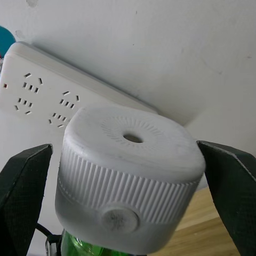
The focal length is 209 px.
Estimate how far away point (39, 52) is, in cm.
19.7
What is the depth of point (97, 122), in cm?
9.2
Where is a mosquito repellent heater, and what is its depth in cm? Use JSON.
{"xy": [129, 172], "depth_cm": 6.7}
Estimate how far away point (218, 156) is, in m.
0.08
